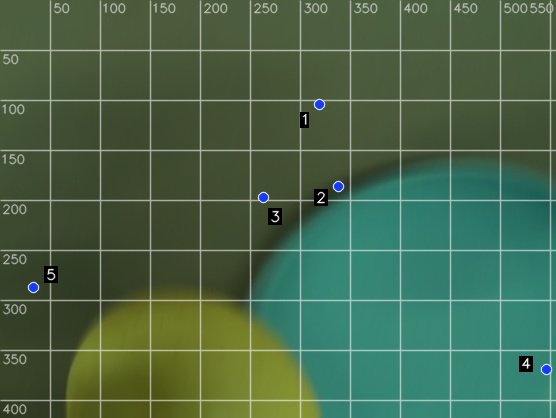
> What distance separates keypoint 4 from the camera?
About 32.1 centimetres
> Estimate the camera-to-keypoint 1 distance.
About 28.5 centimetres
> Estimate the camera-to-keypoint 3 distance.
About 29.9 centimetres
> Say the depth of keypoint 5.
About 31.1 centimetres
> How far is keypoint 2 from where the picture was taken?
About 29.8 centimetres
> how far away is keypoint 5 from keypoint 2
About 17.8 centimetres
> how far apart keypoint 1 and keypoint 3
About 5.5 centimetres
